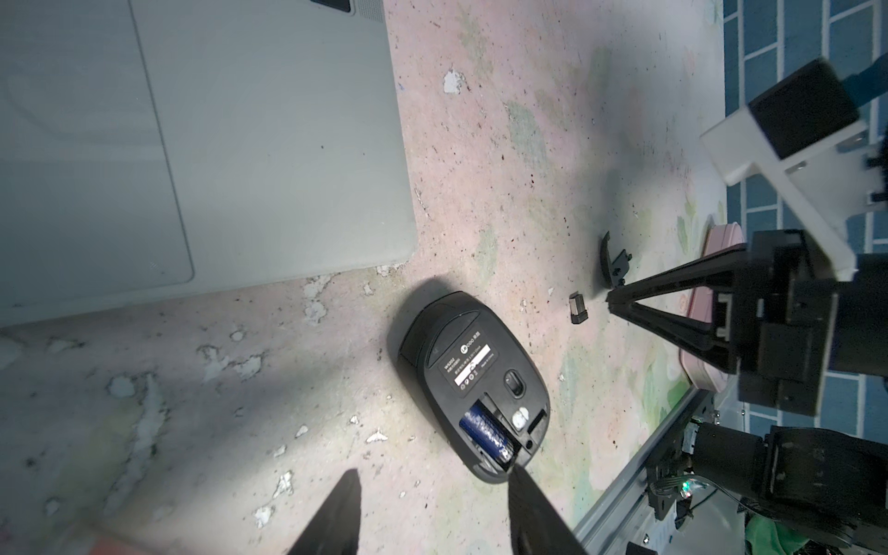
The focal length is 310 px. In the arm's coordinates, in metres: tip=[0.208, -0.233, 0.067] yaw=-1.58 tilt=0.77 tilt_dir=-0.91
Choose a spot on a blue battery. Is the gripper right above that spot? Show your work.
Blue battery: pixel (482, 428)
Going straight down, the gripper lands at: (361, 417)
Error right in the image ≈ 0.045 m
Error up in the image ≈ -0.007 m
Image right, in the arm's axes = (cos(yaw), sin(yaw)) = (cos(-1.58), sin(-1.58)) = (-0.009, -1.000)
Image up, in the arm's axes = (-sin(yaw), cos(yaw)) = (1.000, -0.009)
Move = error right · image right + error up · image up = 0.045 · (-0.009, -1.000) + (-0.007) · (1.000, -0.009) = (-0.007, -0.045) m
Goal = tip + move = (0.208, -0.233) + (-0.007, -0.045) = (0.201, -0.278) m
Length of the move = √((-0.007)² + (-0.045)²) = 0.046 m
Lined up (within 0.02 m)? 0.046 ≥ 0.02, so no
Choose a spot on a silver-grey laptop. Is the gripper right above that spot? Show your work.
Silver-grey laptop: pixel (205, 164)
Going straight down, the gripper lands at: (361, 417)
Error right in the image ≈ -0.054 m
Error up in the image ≈ 0.091 m
Image right, in the arm's axes = (cos(yaw), sin(yaw)) = (cos(-1.58), sin(-1.58)) = (-0.009, -1.000)
Image up, in the arm's axes = (-sin(yaw), cos(yaw)) = (1.000, -0.009)
Move = error right · image right + error up · image up = -0.054 · (-0.009, -1.000) + 0.091 · (1.000, -0.009) = (0.091, 0.053) m
Goal = tip + move = (0.208, -0.233) + (0.091, 0.053) = (0.299, -0.180) m
Length of the move = √(0.091² + 0.053²) = 0.105 m
Lined up (within 0.02 m)? 0.105 ≥ 0.02, so no
